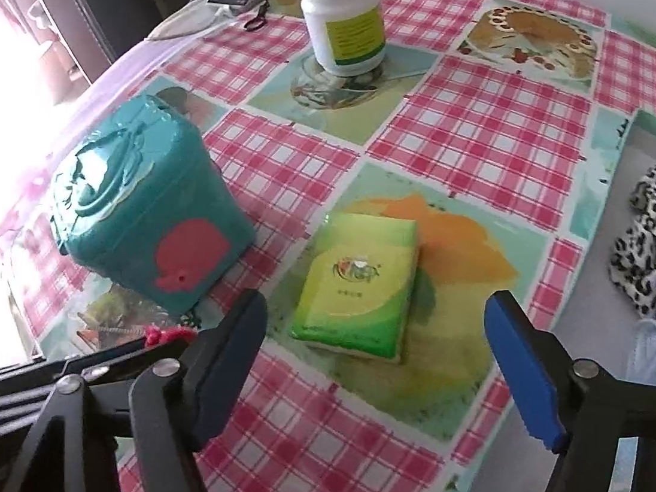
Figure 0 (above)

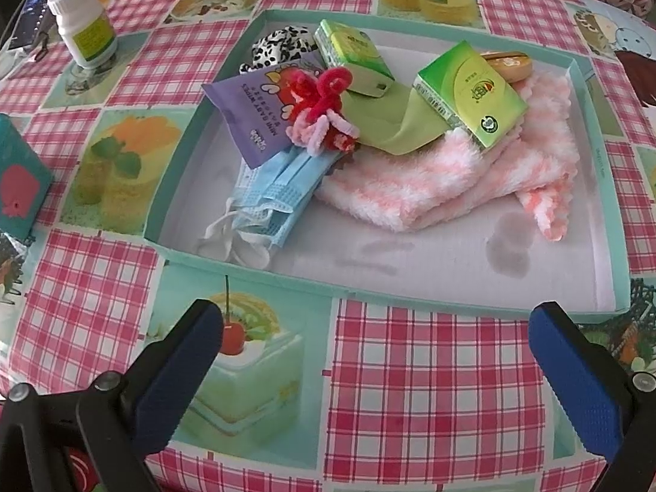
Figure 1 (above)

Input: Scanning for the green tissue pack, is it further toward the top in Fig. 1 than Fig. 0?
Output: Yes.
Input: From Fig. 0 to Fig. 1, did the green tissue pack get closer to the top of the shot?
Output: Yes.
